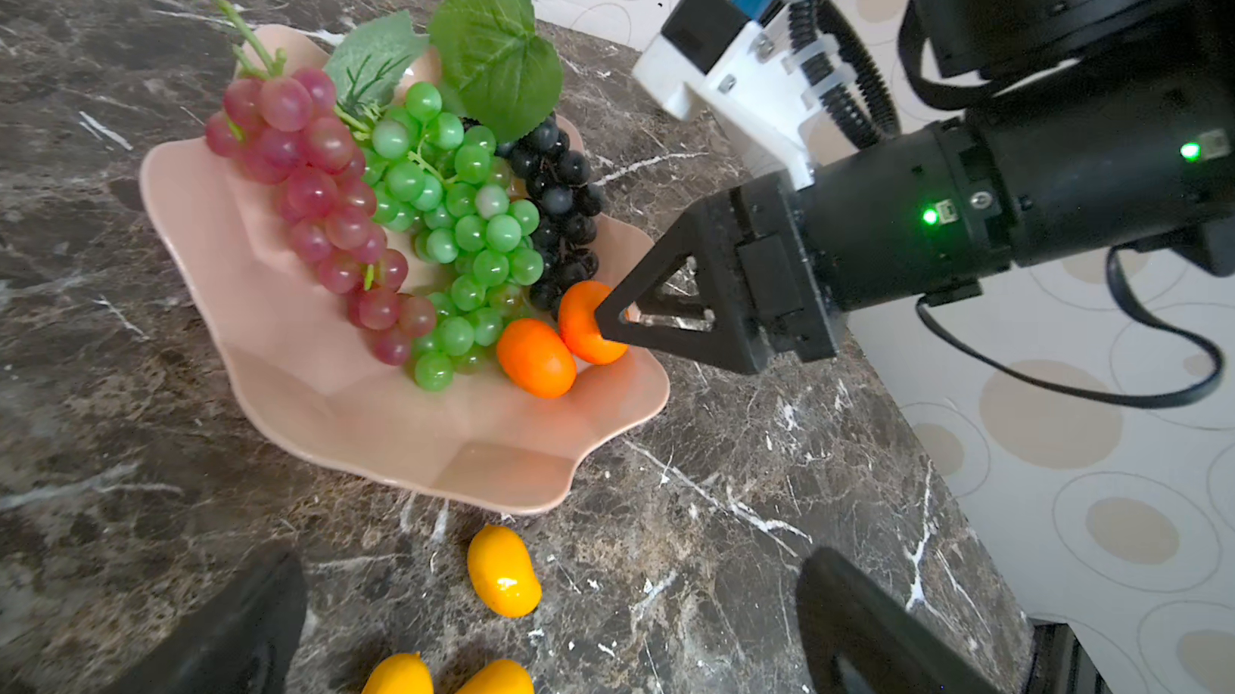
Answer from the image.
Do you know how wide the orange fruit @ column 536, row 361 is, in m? Roughly 0.044 meters.
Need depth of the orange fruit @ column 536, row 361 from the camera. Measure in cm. I'd estimate 25.6 centimeters.
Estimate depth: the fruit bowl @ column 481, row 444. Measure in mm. Estimated at 235 millimeters.
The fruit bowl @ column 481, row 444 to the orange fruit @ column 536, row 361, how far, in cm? Roughly 4.6 centimeters in a straight line.
